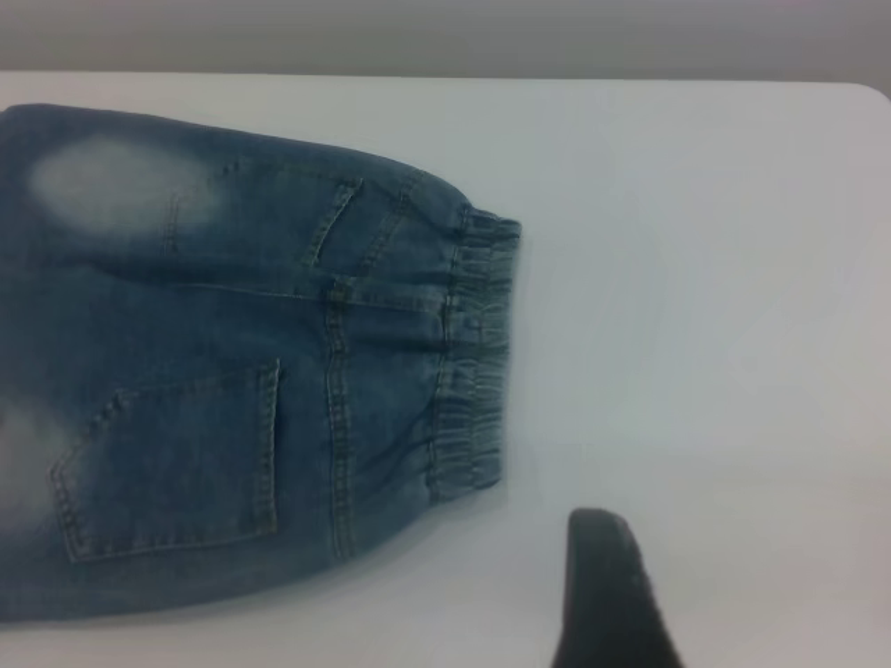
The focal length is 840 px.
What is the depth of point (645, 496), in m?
0.49
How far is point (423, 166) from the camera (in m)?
0.68
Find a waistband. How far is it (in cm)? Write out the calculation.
Position in the image: (468, 361)
Endpoints: (446, 354), (509, 359)
Span in the image = √((509 − 446)² + (359 − 354)²) = 63 px
True span ≈ 4.0 cm
Distance = focal length × true span ÷ span in the image = 840 × 4.0 ÷ 63 = 53.3 cm
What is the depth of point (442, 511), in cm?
48.9
